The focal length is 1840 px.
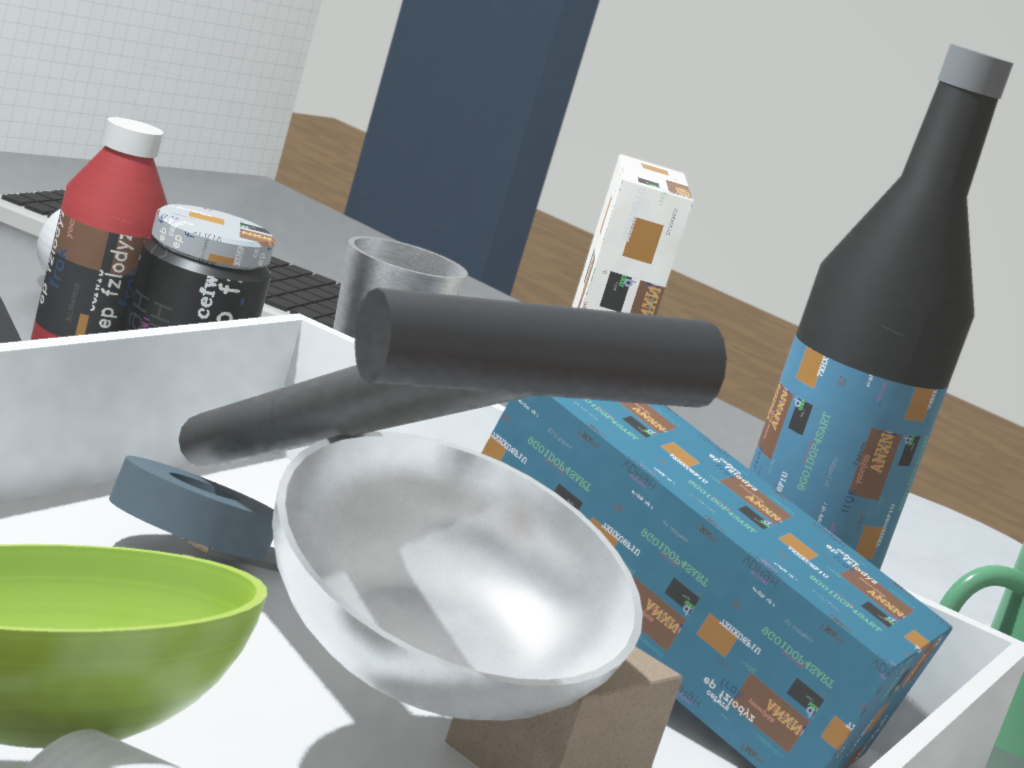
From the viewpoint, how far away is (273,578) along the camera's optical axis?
0.802 metres

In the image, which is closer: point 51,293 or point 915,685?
point 915,685

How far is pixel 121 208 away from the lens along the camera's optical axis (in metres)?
0.979

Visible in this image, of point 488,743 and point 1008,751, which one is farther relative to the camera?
point 1008,751

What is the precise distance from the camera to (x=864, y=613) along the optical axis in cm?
74.1

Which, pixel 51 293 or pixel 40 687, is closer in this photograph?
pixel 40 687

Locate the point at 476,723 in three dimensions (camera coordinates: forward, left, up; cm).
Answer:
(69.0, 1.3, -12.7)

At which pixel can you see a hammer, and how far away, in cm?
(470, 360), 51.9 cm

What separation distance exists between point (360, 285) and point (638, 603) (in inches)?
14.62

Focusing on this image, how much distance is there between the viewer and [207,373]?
0.888 meters

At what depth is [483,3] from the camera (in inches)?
124.58

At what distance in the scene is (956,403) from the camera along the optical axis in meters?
5.327

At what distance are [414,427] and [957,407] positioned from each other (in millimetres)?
4559

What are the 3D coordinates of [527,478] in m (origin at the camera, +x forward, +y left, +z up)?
(0.705, -0.006, -0.036)

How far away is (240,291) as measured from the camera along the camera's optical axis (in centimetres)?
94.6

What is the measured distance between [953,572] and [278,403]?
54.0 cm

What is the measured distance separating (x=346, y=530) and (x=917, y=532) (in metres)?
0.570

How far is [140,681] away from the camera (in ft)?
1.644

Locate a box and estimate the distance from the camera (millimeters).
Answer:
(732, 581), 745 millimeters
